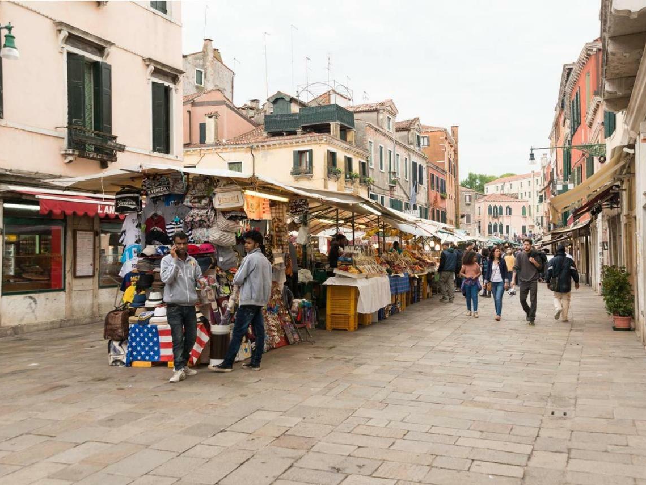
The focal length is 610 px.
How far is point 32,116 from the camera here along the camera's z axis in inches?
467

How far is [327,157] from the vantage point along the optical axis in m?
32.5

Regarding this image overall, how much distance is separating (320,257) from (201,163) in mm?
20278

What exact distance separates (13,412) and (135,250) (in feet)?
11.2

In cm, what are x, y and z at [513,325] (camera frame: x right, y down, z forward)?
(376, 163, 1206)

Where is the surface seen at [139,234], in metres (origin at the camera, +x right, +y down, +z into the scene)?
(-2.59, -0.11, 8.73)

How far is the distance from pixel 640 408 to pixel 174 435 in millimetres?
4233

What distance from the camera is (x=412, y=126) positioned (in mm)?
45475

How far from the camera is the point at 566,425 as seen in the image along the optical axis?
5192 millimetres

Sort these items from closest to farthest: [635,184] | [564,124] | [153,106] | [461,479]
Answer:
1. [461,479]
2. [635,184]
3. [153,106]
4. [564,124]

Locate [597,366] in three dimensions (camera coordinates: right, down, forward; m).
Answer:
(3.53, 1.59, 7.82)

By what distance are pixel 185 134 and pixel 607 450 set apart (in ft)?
108

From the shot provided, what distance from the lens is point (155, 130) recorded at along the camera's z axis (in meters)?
15.4

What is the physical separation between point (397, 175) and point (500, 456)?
3798 cm

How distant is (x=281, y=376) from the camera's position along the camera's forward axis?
7.22m

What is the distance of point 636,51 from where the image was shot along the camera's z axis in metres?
8.15

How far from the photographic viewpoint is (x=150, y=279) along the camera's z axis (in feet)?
25.9

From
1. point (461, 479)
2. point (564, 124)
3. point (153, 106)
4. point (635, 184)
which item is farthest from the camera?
point (564, 124)

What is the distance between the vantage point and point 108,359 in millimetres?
8417

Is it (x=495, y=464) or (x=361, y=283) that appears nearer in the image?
(x=495, y=464)

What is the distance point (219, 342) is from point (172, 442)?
117 inches

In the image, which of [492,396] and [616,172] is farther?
[616,172]

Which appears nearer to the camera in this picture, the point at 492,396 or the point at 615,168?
the point at 492,396
